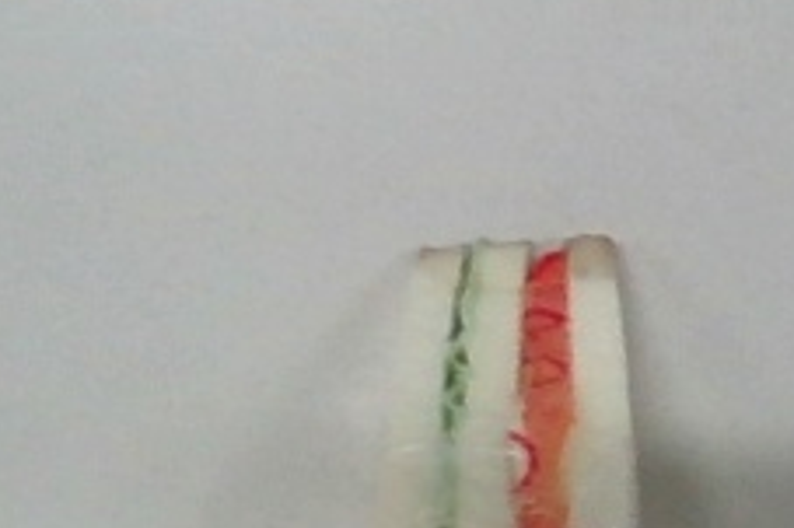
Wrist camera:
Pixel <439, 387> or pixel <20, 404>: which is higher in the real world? pixel <439, 387>
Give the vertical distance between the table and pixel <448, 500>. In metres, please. about 0.067 m
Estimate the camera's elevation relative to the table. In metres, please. about 0.322 m
